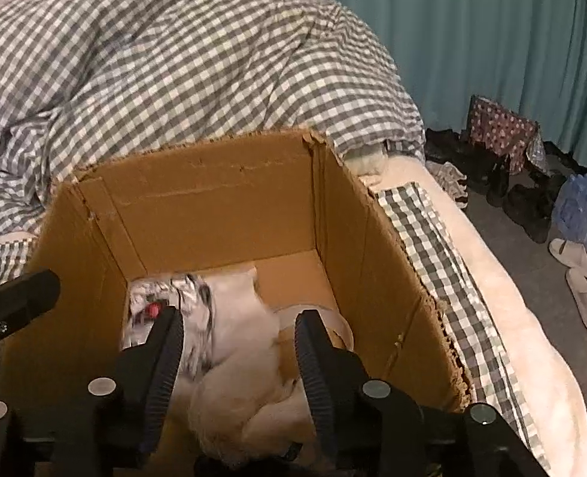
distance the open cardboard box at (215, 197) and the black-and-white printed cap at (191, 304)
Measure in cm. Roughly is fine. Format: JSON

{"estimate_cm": 10}

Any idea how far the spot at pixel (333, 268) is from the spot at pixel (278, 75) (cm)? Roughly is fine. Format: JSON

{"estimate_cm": 23}

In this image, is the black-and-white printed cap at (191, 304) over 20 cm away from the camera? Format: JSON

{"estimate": true}

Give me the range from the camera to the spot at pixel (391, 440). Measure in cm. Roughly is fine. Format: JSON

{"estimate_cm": 7}

